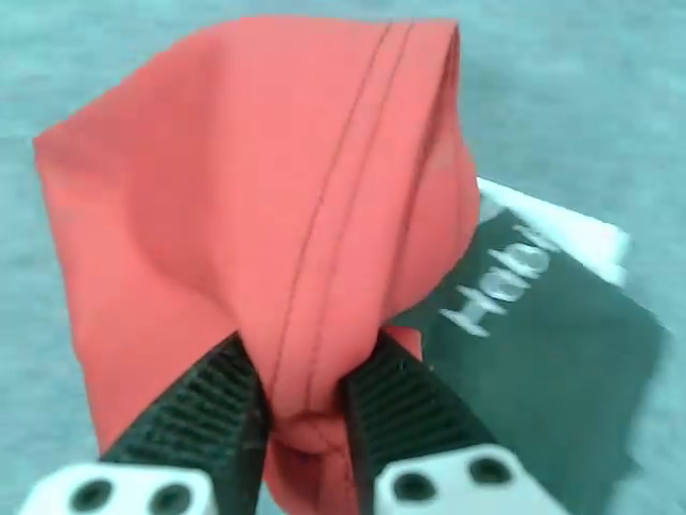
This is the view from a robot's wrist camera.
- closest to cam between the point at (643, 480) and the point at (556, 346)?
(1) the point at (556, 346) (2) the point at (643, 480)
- 1
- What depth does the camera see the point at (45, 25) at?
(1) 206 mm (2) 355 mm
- 1
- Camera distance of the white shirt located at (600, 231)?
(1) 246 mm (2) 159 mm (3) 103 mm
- 1
